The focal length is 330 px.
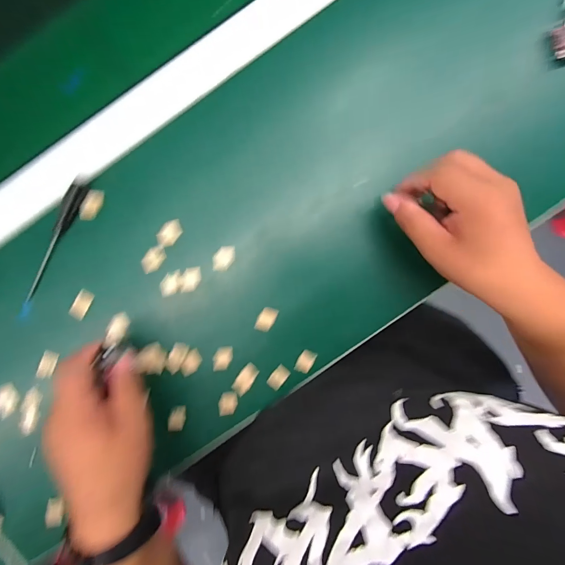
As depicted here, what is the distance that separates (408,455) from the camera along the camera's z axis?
23.9 centimetres

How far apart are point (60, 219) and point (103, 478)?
0.23 meters

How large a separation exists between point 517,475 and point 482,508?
0.03m

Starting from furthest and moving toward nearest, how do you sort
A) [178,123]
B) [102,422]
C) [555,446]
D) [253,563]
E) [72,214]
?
[178,123]
[72,214]
[102,422]
[253,563]
[555,446]

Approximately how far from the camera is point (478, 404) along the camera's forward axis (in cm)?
25.2

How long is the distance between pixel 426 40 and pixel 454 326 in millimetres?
352

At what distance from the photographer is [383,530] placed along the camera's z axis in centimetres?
20.3

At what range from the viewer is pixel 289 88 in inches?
15.59

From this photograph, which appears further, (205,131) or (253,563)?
(205,131)

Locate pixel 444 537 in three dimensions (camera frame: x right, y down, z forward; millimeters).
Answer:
(91, 143, 185)

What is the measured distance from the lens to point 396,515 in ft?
0.68

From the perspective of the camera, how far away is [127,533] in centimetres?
26.5

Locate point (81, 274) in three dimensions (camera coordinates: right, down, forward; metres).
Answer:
(-0.209, -0.008, 0.343)

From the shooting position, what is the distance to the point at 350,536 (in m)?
0.21

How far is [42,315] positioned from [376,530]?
1.167 ft

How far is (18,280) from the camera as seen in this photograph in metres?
0.33

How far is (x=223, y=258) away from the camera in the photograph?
1.118ft

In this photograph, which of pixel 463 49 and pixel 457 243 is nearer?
pixel 457 243

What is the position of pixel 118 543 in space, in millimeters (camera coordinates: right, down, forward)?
(-129, 206, 260)

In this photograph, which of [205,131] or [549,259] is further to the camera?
[549,259]

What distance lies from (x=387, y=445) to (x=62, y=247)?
1.162ft

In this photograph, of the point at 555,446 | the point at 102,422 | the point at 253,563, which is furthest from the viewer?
the point at 102,422

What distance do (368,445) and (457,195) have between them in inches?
8.20
